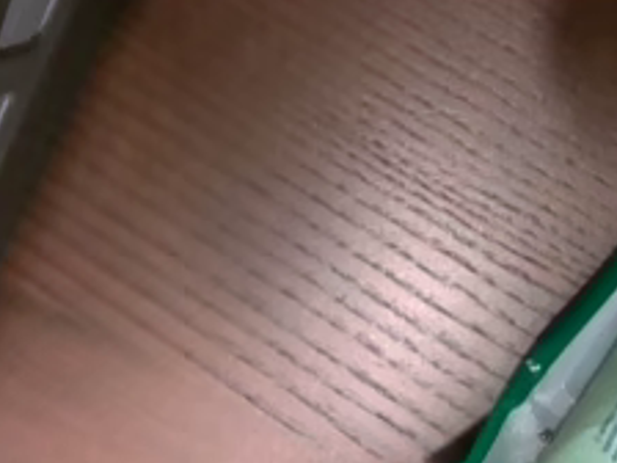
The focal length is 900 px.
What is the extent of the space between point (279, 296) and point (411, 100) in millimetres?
58

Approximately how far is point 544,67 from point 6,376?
162 mm

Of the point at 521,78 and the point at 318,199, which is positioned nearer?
the point at 521,78

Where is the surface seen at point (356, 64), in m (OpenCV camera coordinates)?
(0.011, -0.036, 0.200)

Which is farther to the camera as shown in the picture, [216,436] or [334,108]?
[216,436]

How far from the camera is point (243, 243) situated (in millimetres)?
222

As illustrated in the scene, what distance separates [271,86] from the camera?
20.9cm

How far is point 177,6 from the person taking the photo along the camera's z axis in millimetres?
212

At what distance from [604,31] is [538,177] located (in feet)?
0.113

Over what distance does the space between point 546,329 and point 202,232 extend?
8.5 cm

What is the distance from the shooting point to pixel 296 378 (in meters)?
0.227

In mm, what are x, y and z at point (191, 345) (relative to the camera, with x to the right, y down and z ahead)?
(-27, 28, 235)

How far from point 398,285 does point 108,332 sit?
0.077 metres

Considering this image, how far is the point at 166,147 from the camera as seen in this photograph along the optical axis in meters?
0.223

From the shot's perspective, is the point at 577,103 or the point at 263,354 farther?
the point at 263,354

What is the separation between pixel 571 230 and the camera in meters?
0.191

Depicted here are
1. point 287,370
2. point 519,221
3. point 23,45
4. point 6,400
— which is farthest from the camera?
point 6,400

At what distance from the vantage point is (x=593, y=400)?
17.0 cm

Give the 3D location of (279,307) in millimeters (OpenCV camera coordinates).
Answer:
(-6, 18, 223)

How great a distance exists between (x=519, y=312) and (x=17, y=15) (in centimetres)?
11.5

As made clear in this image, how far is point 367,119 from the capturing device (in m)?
0.202

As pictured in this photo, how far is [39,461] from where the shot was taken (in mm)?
263

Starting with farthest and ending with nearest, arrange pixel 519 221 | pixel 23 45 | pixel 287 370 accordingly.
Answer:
pixel 287 370 > pixel 519 221 > pixel 23 45
